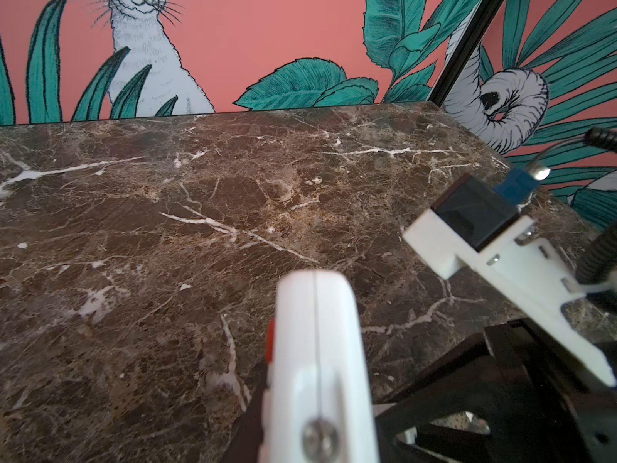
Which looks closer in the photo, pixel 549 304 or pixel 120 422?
pixel 549 304

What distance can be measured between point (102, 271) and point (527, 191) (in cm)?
29.8

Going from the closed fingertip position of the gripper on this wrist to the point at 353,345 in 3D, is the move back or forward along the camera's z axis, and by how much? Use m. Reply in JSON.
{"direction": "back", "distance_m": 0.027}

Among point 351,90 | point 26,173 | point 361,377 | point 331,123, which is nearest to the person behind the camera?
point 361,377

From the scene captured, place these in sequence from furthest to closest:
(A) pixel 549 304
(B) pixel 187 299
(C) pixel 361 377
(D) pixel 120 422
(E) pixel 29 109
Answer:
(E) pixel 29 109, (B) pixel 187 299, (D) pixel 120 422, (A) pixel 549 304, (C) pixel 361 377

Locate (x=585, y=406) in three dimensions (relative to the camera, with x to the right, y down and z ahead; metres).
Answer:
(0.093, 0.054, 0.089)

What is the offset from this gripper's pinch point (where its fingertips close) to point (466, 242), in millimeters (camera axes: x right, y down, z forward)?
(76, -43, 27)

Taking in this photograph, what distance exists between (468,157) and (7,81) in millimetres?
698

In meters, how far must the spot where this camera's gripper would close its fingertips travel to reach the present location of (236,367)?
0.129

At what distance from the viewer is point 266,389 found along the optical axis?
6.8 centimetres

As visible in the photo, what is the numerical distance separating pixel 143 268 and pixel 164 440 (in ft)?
0.408

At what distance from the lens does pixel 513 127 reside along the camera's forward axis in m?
0.583

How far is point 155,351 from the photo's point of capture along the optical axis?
0.196 meters

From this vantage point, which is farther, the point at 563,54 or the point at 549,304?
the point at 563,54

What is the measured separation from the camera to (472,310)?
0.289m

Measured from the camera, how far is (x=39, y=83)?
30.4 centimetres

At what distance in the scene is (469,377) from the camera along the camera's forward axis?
4.75 inches

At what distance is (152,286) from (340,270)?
0.177 m

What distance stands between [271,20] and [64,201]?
354mm

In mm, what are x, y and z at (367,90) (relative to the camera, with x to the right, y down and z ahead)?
(134, -298, 579)

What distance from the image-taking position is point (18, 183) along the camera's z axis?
0.249 m

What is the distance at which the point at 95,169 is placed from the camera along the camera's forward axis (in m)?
0.279

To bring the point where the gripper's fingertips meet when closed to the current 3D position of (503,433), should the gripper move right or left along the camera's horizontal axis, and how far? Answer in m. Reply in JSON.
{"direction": "right", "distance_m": 0.084}

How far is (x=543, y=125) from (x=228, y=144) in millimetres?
639

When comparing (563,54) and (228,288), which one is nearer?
(228,288)

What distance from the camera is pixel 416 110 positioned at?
1.943 ft

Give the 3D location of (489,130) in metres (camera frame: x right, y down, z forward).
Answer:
(0.440, -0.229, 0.625)
